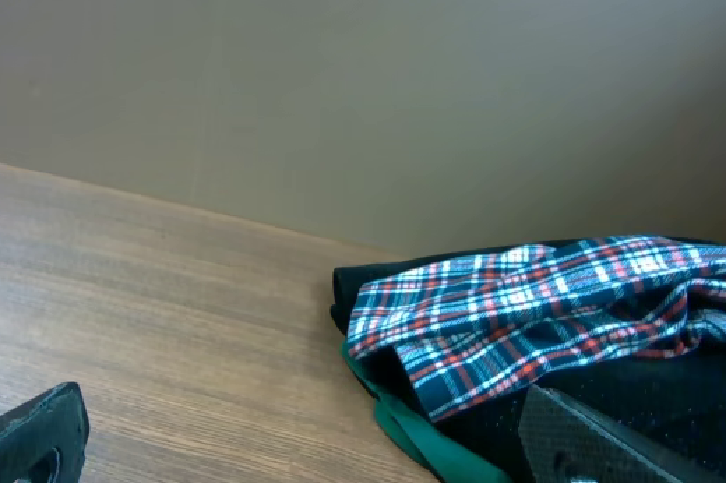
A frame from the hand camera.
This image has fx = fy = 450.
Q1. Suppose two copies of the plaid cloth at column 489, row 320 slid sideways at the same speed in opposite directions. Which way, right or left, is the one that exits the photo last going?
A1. Left

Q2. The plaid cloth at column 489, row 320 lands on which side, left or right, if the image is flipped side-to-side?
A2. Left

